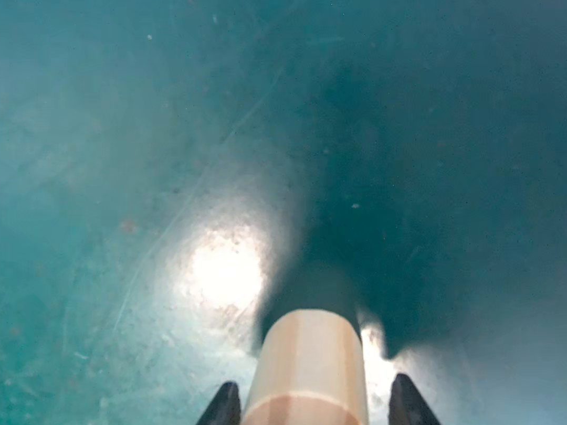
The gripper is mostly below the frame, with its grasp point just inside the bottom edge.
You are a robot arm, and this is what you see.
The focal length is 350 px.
End effector frame, image vertical: up or down toward the cylinder at (306,399)?
Answer: Up, in the camera frame.
Guess how far the cylinder at (306,399) is from the lens.
Answer: I'd estimate 7.5 centimetres.
